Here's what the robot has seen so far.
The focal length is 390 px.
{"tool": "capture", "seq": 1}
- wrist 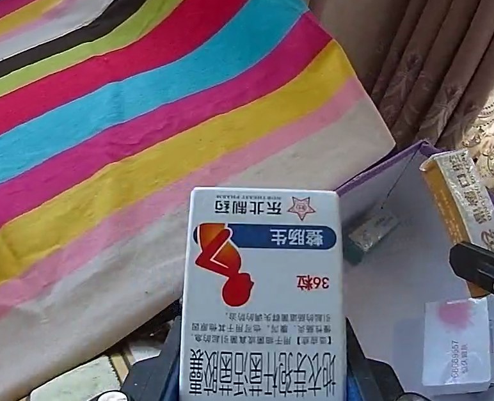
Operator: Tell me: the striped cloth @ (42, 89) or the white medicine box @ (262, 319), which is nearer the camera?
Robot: the white medicine box
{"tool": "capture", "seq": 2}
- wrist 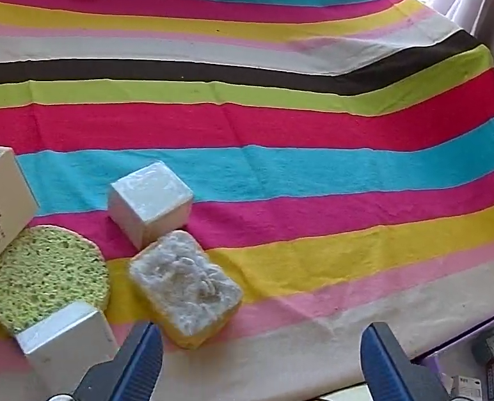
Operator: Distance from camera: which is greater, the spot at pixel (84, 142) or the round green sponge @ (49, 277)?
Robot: the spot at pixel (84, 142)
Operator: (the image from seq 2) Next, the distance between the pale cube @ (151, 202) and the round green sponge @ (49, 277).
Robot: 8.1 centimetres
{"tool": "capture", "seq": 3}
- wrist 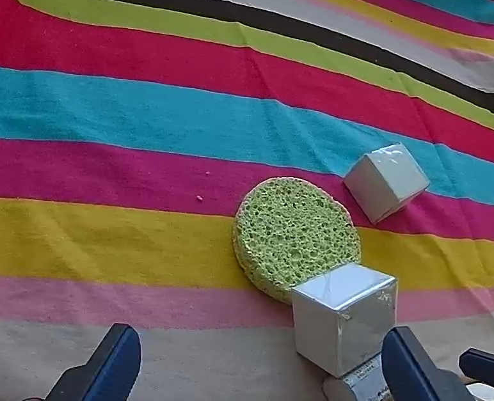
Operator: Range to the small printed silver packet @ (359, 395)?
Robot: 16.8 centimetres
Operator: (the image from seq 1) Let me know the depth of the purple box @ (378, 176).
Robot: 35.3 centimetres
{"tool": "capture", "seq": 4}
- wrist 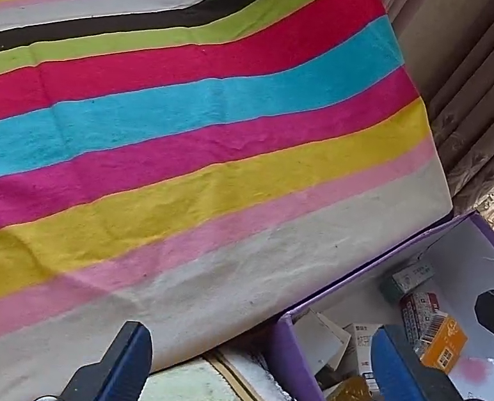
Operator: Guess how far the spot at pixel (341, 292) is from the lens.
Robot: 32.4 centimetres
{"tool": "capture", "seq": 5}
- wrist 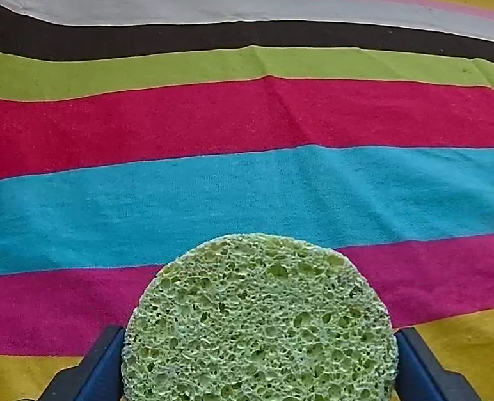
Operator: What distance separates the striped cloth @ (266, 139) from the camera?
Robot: 22.3 centimetres
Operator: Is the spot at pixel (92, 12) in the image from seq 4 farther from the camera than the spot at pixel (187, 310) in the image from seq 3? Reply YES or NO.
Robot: YES
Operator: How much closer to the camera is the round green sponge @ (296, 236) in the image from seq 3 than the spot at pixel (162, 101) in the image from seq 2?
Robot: 15.7 centimetres
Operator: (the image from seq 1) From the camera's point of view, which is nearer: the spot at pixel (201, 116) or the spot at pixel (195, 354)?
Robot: the spot at pixel (195, 354)
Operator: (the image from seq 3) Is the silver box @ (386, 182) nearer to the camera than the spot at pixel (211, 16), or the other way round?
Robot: the silver box @ (386, 182)
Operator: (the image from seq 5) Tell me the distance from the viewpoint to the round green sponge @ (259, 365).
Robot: 9.7 centimetres
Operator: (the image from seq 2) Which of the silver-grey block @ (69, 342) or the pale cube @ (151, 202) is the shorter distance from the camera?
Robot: the silver-grey block
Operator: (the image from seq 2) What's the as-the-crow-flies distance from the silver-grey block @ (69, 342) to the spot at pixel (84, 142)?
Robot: 19.1 centimetres
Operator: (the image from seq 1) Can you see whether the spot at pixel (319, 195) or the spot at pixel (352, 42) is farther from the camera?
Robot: the spot at pixel (352, 42)
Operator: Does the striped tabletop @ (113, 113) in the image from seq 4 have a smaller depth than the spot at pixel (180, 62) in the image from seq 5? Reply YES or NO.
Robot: NO
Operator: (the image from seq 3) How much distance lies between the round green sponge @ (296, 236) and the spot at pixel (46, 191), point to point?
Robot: 14.2 centimetres
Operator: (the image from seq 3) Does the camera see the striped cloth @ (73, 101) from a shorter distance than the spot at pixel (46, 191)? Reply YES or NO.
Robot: NO
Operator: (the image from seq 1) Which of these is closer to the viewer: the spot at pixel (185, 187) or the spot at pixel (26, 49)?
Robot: the spot at pixel (185, 187)
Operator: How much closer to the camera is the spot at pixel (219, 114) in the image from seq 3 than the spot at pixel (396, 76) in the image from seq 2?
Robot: 24.2 centimetres
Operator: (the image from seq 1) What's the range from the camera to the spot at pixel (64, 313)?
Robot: 21.9 centimetres
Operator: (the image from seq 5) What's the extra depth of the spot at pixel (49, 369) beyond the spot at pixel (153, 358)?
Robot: 4.7 centimetres
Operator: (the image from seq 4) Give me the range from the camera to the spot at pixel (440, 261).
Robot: 44.5 centimetres
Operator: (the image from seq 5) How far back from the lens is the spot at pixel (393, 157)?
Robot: 21.7 centimetres
